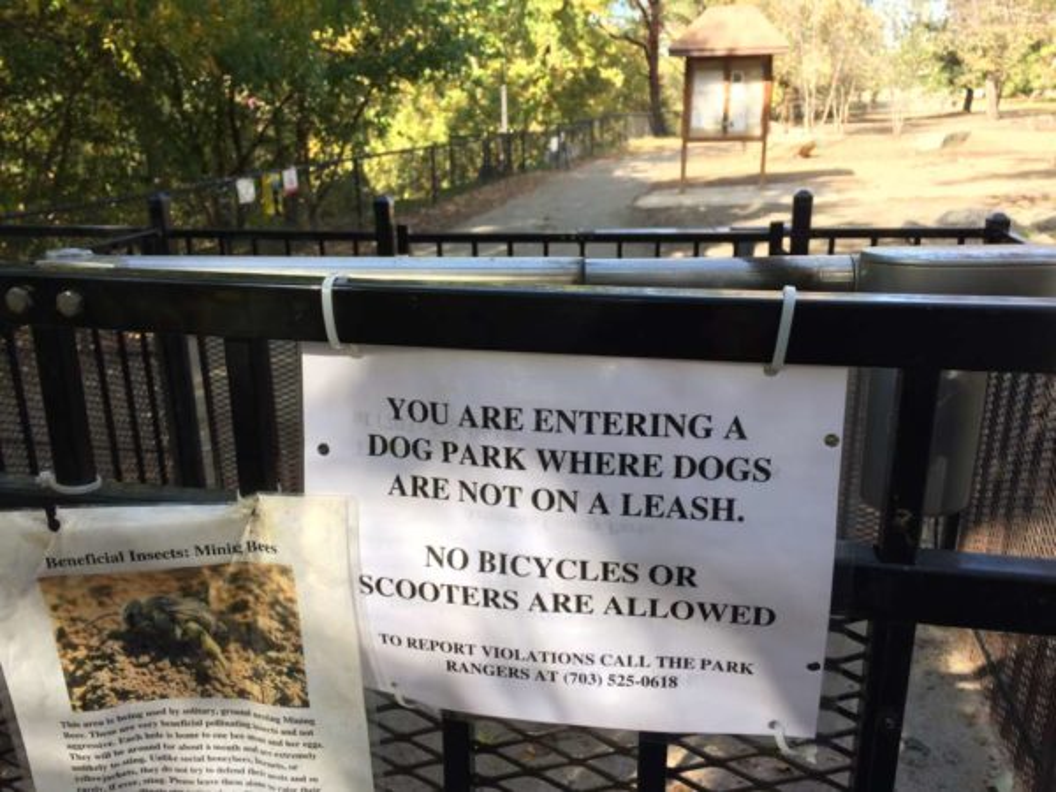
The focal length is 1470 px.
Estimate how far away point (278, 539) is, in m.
1.71
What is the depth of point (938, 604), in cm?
164.1
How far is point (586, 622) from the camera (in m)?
1.67
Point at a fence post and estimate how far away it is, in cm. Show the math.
Position in the image: (176, 368)
Endpoints: (155, 196), (190, 484)
Apparent size = √((190 - 155)² + (484 - 196)²) = 290 px
Real size ≈ 55.0 cm
Depth = focal length × real size / apparent size = 1470 × 55.0 / 290 = 278.8 cm
